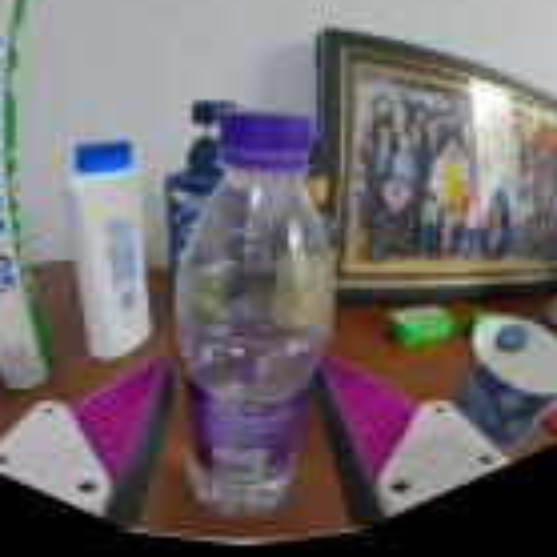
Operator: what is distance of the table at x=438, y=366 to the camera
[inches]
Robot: It's 13.6 inches away.
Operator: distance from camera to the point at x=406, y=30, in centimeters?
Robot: The point at x=406, y=30 sits about 38.6 centimeters away.
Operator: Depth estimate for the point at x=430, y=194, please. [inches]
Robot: The depth is 16.8 inches.
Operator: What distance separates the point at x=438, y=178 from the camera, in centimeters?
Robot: That's 42.1 centimeters.
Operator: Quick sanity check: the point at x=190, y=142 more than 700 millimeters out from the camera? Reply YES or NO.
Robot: NO
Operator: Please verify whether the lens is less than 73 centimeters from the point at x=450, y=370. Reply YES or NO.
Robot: YES
